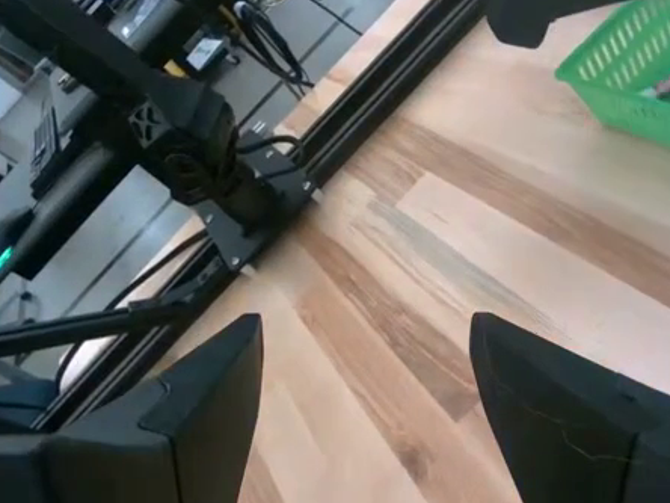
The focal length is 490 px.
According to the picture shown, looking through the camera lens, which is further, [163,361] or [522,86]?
[163,361]

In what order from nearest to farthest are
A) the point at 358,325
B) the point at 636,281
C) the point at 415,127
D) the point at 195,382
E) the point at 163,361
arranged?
the point at 195,382 → the point at 636,281 → the point at 358,325 → the point at 415,127 → the point at 163,361

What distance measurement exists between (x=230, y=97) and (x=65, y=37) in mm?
2889

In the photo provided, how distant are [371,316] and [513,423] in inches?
12.01

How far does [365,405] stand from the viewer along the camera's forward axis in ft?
1.155

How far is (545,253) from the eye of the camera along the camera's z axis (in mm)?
335

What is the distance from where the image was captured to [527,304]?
32.3 cm

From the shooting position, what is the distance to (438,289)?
14.56 inches

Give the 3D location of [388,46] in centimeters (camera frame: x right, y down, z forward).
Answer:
(6.1, -23.4, 55.7)

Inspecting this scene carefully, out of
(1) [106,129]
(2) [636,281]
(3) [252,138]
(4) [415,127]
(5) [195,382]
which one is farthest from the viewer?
(1) [106,129]

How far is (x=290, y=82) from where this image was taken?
139.6 centimetres

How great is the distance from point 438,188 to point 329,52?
2437mm

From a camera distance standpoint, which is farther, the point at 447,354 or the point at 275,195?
the point at 275,195

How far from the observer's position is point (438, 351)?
34.2 cm

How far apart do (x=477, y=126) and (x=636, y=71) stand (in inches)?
4.86

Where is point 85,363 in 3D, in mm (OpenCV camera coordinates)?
(-308, 138, 594)

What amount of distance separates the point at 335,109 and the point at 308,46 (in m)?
2.498

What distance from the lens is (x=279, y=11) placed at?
3.403 meters

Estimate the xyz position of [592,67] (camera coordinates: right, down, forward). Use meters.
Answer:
(0.177, -0.127, 0.340)

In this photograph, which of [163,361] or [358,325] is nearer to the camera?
[358,325]

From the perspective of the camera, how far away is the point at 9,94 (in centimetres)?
399.9

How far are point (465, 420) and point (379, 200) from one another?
0.222 m

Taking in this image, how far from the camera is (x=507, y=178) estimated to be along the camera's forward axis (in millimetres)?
387
